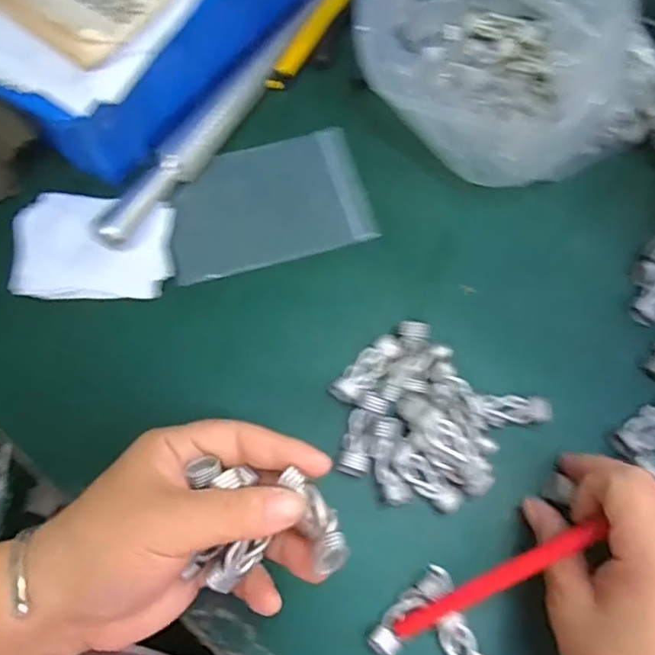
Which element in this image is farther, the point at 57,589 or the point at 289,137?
the point at 289,137

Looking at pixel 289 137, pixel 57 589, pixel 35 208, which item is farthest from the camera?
pixel 289 137

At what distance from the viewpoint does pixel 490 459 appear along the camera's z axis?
12.67 inches

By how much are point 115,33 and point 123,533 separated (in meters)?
0.23

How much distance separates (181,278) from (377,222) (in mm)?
124

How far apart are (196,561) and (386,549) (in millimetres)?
103

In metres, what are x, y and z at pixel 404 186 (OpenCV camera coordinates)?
(0.048, -0.088, 0.365)

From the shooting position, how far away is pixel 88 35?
26.7 centimetres

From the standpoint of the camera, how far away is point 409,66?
0.36 m

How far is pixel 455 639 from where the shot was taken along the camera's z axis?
28.8cm

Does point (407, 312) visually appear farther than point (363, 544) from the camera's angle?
Yes

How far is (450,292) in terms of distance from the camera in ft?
1.17

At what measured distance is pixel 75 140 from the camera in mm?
324

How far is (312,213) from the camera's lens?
0.36 m

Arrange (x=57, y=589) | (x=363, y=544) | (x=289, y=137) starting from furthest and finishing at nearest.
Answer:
(x=289, y=137) > (x=363, y=544) > (x=57, y=589)

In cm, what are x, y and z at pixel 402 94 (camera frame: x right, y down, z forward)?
(4.4, -13.7, 34.6)

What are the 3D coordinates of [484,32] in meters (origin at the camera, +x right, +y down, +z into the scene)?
(0.100, -0.189, 0.377)

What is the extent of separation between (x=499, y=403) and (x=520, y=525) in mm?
65

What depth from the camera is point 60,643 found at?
0.22 m

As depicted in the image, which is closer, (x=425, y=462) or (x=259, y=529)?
(x=259, y=529)

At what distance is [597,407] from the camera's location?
33.7cm

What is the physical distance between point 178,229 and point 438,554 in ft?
0.76

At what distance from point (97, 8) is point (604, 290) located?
31.4cm
